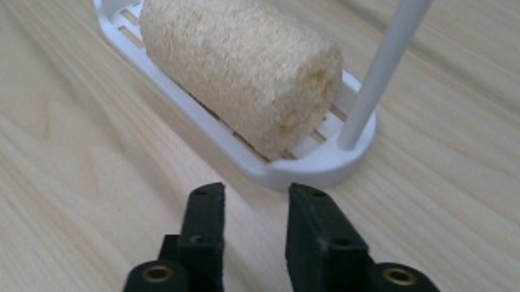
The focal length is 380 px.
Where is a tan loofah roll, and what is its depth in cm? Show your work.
Location: (247, 59)
Endpoints: (197, 97), (273, 7)
Size in the image = sqrt((273 - 197)^2 + (97 - 7)^2) = 118 px
True size ≈ 4.6 cm
Depth = focal length * true size / size in the image = 380 * 4.6 / 118 = 14.8 cm
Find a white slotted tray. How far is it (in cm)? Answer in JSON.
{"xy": [315, 164], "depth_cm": 14.9}
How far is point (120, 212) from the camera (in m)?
0.156
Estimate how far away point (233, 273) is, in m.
0.144
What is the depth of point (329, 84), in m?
0.149
